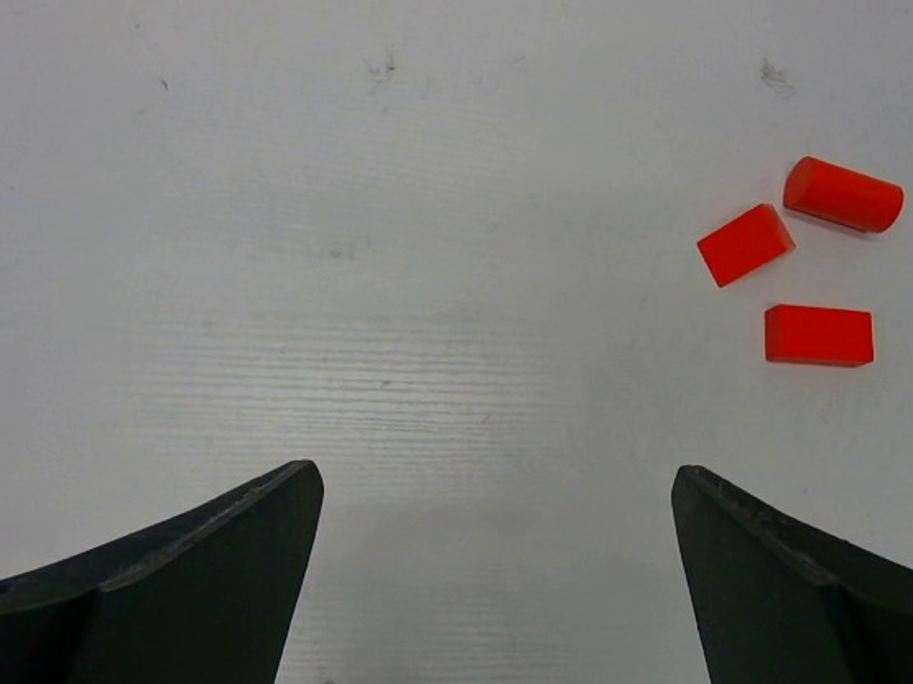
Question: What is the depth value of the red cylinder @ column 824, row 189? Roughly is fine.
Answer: 300 mm.

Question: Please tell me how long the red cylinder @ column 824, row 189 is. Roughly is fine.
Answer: 55 mm.

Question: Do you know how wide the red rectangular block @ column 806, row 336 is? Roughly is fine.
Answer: 27 mm.

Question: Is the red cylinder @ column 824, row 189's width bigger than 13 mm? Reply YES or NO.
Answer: YES.

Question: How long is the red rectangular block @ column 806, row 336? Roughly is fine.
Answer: 52 mm.

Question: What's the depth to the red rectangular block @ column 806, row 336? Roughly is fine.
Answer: 299 mm.

